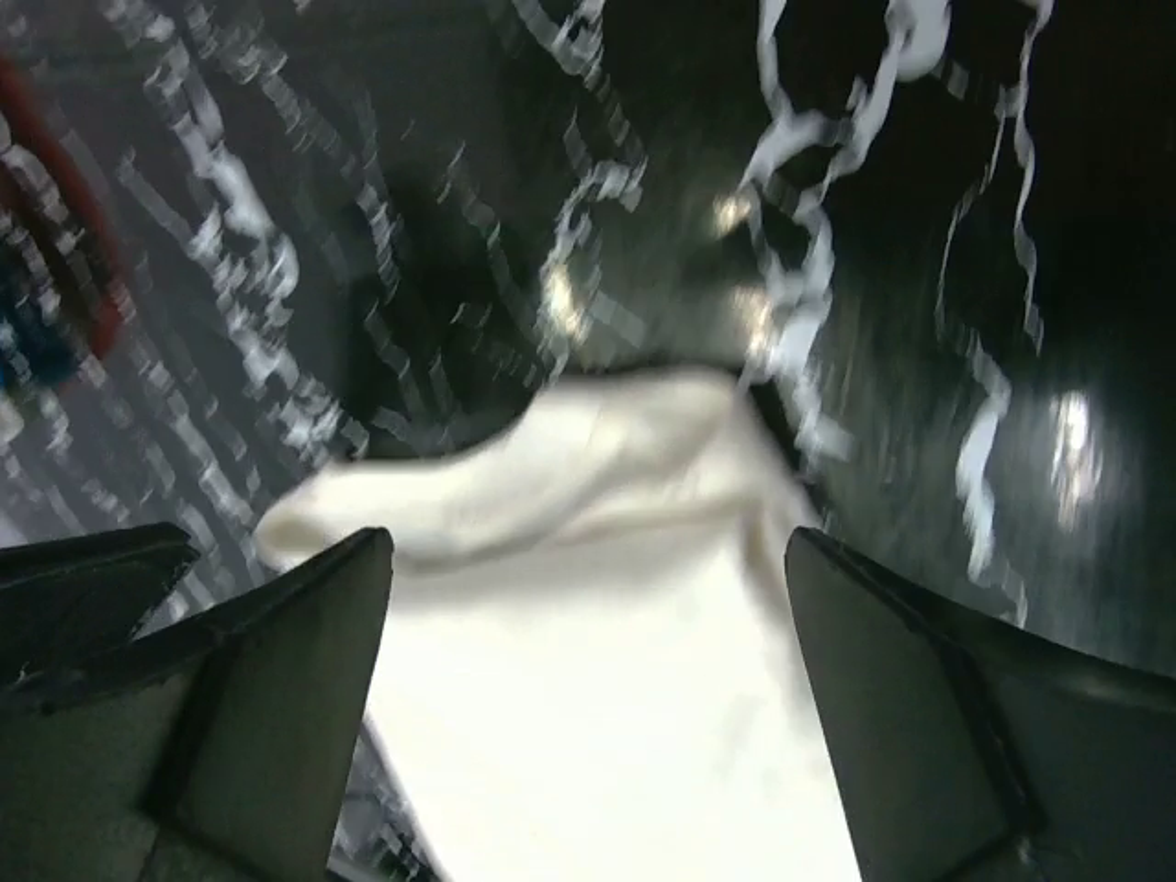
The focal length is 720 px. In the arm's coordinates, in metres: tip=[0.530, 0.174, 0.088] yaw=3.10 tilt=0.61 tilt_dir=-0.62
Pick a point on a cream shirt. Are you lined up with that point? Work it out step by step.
Cream shirt: pixel (607, 699)
Going straight down, the gripper lands at: (701, 418)
Error right in the picture ≈ -0.020 m
Error up in the picture ≈ -0.107 m
Picture right, in the arm's axes = (cos(yaw), sin(yaw)) = (cos(3.10), sin(3.10)) = (-0.999, 0.042)
Picture up, in the arm's axes = (-sin(yaw), cos(yaw)) = (-0.042, -0.999)
Move = error right · picture right + error up · picture up = -0.020 · (-0.999, 0.042) + (-0.107) · (-0.042, -0.999) = (0.024, 0.106) m
Goal = tip + move = (0.530, 0.174) + (0.024, 0.106) = (0.554, 0.280) m
Distance to move = √(0.024² + 0.106²) = 0.109 m
Lined up (within 0.02 m)? 0.109 ≥ 0.02, so no
